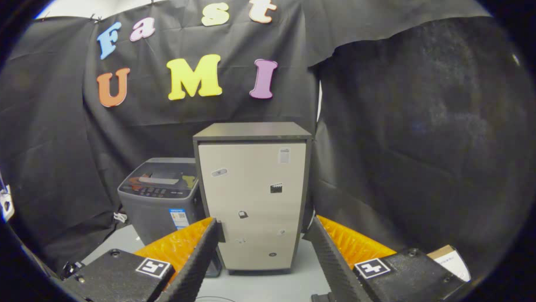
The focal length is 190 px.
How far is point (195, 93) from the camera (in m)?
1.09
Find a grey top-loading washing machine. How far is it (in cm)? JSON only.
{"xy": [159, 200], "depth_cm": 63.1}
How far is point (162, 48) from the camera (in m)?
0.94
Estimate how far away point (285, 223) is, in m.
0.71
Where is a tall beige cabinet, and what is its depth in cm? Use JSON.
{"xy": [253, 200], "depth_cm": 65.9}
